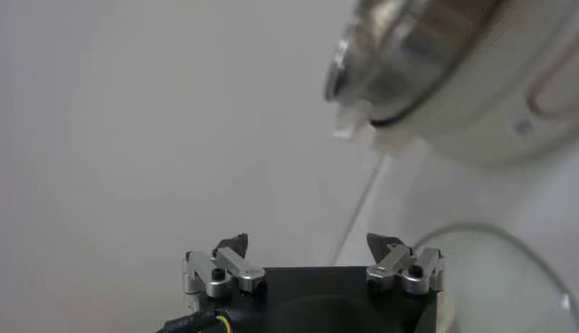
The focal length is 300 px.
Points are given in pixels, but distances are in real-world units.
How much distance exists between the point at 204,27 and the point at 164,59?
0.10 meters

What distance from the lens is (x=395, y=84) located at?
275 mm

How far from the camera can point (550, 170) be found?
11.69 inches

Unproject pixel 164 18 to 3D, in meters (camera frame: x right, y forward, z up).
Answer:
(-0.260, 0.597, 0.305)

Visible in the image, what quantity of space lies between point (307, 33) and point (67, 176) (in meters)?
0.59

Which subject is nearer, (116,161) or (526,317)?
(526,317)

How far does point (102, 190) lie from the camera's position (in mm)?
640

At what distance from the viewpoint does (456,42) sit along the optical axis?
240 mm

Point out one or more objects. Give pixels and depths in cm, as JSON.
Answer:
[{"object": "steamer", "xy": [407, 54], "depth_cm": 25.1}]

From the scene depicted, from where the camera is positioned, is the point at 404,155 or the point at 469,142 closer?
the point at 469,142

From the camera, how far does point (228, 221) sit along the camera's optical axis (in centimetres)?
68.0

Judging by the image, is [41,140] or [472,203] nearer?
[472,203]

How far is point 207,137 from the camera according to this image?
25.33 inches

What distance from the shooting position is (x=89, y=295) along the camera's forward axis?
67.6 cm

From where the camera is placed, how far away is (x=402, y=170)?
58.7 centimetres

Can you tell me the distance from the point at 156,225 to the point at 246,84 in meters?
0.37

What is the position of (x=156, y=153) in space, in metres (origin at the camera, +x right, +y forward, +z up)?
(-0.293, 0.638, 0.034)

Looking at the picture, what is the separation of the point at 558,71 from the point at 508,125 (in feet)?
0.20
